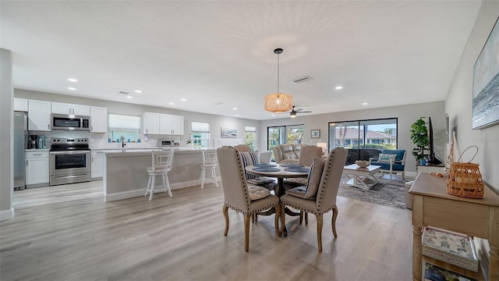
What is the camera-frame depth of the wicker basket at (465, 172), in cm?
122.7
